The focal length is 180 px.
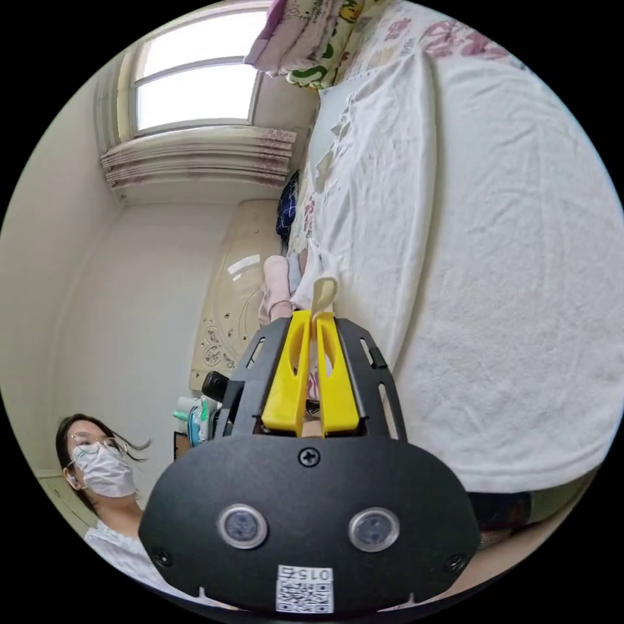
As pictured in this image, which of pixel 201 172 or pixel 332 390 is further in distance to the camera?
pixel 201 172

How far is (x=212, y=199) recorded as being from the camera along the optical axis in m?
1.922

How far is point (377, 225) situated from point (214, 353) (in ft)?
4.586

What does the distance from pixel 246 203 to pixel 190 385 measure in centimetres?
215.1

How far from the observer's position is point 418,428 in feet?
0.507

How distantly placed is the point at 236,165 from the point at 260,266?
121.2cm

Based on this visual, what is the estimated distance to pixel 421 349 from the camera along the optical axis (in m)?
0.170

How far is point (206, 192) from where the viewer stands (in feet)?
5.865

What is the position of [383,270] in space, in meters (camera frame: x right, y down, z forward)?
(0.099, -0.062, 0.234)

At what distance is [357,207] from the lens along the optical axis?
30.5cm

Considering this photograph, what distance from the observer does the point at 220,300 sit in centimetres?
146.8

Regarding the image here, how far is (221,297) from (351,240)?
1433 mm

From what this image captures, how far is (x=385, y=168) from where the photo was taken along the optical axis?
0.688ft

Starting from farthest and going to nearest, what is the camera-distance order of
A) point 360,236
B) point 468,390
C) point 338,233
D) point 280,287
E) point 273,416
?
point 280,287 → point 338,233 → point 360,236 → point 468,390 → point 273,416

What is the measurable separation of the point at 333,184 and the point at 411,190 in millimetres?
385

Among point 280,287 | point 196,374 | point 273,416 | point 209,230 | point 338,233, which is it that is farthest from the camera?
point 209,230

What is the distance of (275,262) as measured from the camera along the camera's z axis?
30.69 inches

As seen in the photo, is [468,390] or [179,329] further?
[179,329]

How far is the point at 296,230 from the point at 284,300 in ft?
2.508

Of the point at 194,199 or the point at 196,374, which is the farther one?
the point at 194,199

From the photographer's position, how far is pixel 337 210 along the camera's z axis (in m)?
0.403

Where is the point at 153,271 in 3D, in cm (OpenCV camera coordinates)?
(-163.6, -46.1, 145.6)

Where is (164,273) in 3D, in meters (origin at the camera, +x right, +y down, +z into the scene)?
(-1.491, -0.432, 1.489)
